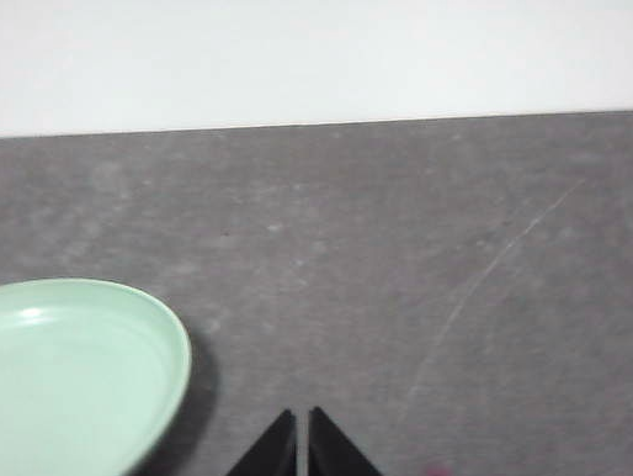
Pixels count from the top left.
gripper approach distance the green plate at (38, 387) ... 6.8 inches
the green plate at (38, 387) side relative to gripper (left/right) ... left
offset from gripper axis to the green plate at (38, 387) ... left: 5.8 inches, down: 3.6 inches
